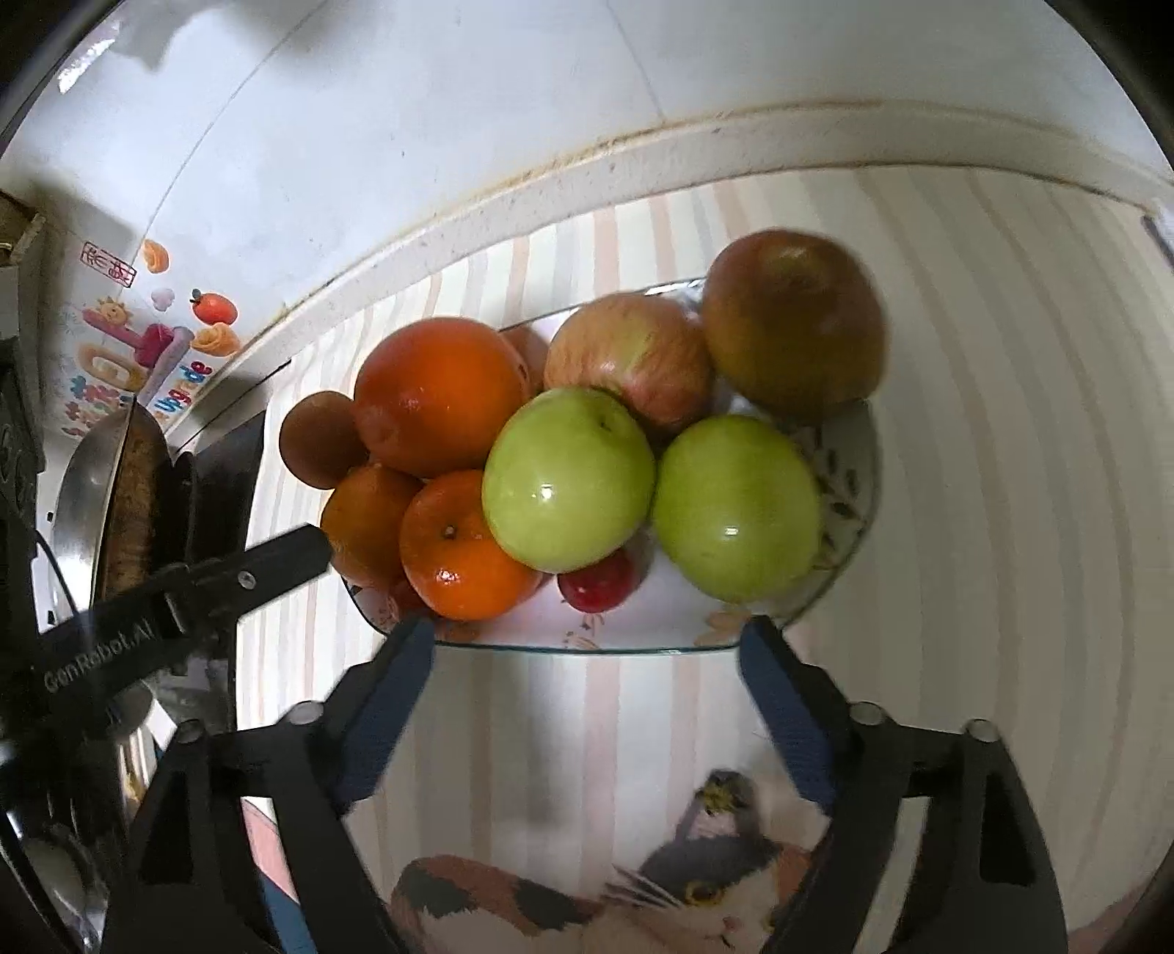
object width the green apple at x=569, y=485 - 56 mm
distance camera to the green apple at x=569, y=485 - 126 mm
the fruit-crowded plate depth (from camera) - 165 mm
